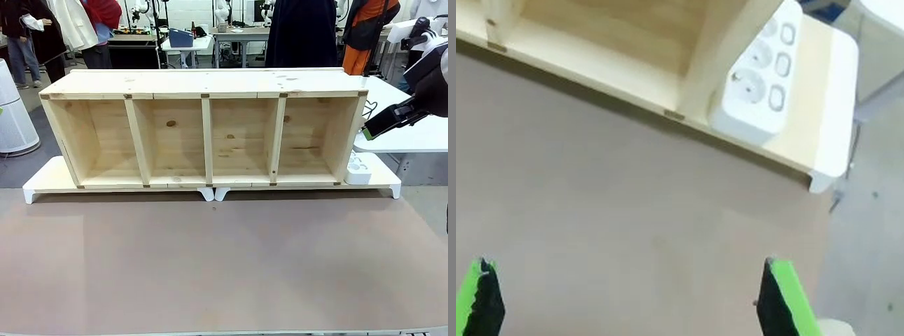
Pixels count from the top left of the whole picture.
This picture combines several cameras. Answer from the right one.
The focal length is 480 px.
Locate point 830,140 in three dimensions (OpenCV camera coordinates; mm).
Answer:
(170, -29, 519)

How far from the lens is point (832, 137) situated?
52.0 centimetres

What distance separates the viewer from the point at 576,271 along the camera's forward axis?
46.0 centimetres

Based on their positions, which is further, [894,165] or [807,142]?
[894,165]

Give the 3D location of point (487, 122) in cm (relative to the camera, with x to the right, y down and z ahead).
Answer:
(-20.1, -4.8, 47.4)

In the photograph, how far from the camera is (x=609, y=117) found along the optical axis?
1.680 ft

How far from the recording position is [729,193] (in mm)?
526

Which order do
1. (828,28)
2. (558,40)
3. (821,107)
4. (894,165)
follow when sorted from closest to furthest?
(558,40), (821,107), (828,28), (894,165)

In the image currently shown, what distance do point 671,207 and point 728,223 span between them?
6.5 cm

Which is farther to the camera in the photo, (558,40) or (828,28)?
(828,28)

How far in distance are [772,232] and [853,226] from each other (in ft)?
3.99

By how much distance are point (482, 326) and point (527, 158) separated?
38.3 centimetres

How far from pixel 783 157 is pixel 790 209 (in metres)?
0.07

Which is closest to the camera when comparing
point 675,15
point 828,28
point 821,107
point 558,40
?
point 558,40

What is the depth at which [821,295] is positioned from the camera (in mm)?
1517

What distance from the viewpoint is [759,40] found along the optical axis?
0.49 m

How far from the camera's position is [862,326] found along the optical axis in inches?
60.15

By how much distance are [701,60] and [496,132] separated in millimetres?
231

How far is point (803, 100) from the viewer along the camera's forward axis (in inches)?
20.62

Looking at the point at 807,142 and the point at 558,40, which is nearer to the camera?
the point at 558,40

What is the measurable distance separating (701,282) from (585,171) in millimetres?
167

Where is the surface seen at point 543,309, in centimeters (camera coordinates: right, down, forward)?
(-13.0, 14.1, 44.0)

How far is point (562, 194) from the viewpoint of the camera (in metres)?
0.48
